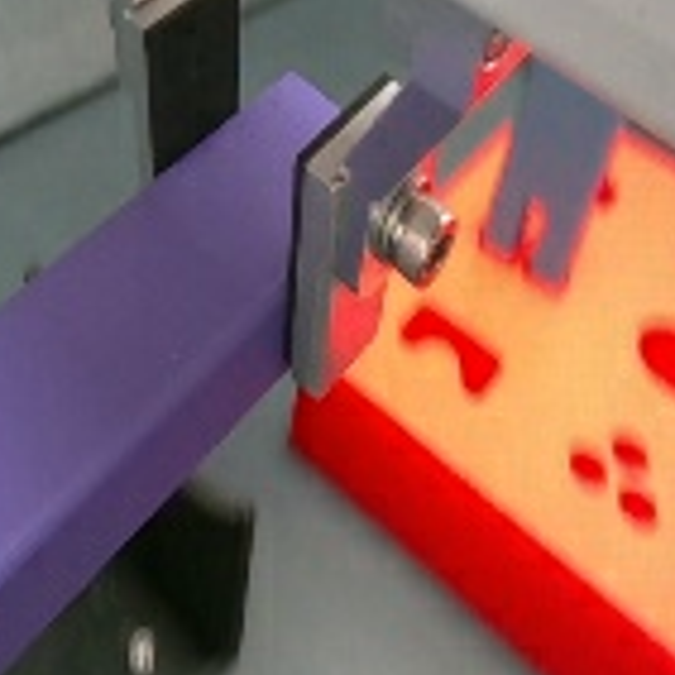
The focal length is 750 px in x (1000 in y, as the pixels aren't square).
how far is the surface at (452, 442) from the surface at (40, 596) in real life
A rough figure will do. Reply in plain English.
Measured point to point, the surface at (40, 596) and the surface at (452, 442) are 21 centimetres apart.

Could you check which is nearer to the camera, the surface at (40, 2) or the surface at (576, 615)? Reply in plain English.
Out of the surface at (40, 2) and the surface at (576, 615), closest to the camera is the surface at (576, 615).

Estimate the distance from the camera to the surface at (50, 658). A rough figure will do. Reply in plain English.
The distance between the lens and the surface at (50, 658) is 26 centimetres.

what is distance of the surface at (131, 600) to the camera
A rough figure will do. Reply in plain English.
In this image, the depth of the surface at (131, 600) is roughly 28 centimetres.

